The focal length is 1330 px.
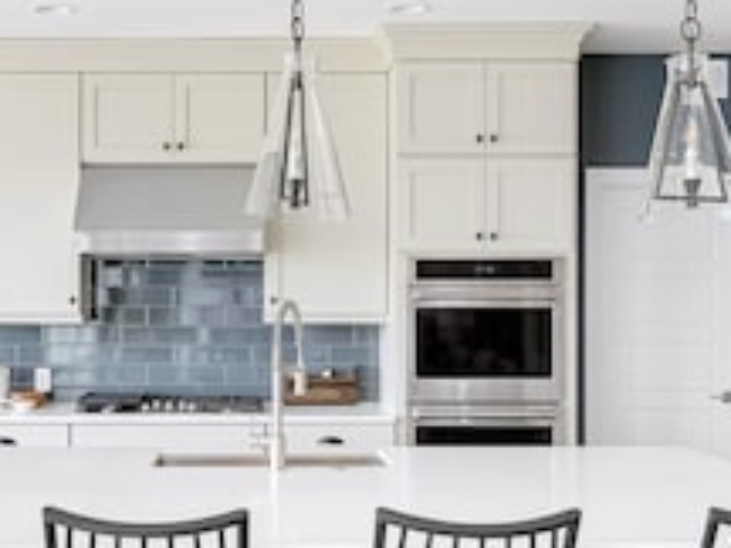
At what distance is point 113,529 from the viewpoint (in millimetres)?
2467

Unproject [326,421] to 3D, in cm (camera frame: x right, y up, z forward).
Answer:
(-17, -63, 564)

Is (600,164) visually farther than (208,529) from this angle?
Yes

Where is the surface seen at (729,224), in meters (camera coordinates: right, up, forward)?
(1.71, 0.22, 6.40)

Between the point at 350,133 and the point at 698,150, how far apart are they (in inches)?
120

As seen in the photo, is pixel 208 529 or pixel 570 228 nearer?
pixel 208 529

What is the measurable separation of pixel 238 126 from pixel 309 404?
1269mm

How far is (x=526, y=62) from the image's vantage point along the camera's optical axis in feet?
19.1

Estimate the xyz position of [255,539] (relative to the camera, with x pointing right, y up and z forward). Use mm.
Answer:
(-226, -544, 2692)

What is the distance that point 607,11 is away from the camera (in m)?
5.58

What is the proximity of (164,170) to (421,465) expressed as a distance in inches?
102

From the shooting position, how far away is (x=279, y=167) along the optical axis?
3.17 meters

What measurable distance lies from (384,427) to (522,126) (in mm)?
1416

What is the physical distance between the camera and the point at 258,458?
398 centimetres

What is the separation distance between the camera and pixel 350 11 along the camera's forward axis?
5566 millimetres

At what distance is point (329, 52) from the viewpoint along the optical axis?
19.6 ft

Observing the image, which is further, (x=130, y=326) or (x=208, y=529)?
(x=130, y=326)

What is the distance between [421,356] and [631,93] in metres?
1.70

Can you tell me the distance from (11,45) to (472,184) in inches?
83.3

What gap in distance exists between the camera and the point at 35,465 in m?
3.57

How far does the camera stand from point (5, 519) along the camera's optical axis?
9.26 feet
